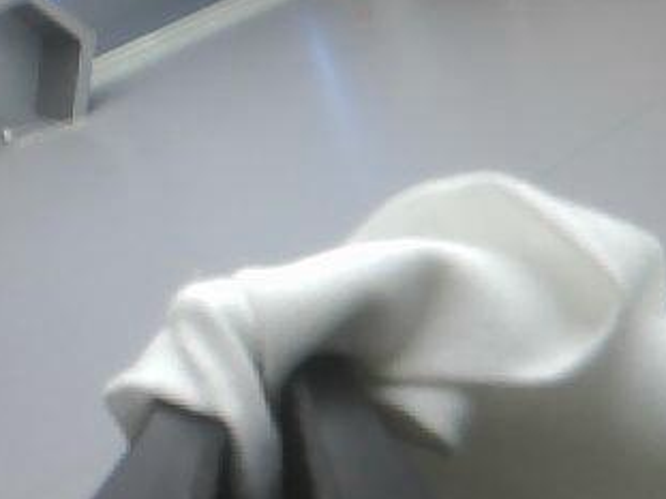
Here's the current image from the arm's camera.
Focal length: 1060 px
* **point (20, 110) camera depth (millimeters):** 4354
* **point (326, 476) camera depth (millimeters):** 91
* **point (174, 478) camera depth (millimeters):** 89
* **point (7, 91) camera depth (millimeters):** 4296
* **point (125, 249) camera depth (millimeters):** 3390
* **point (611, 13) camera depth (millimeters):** 4089
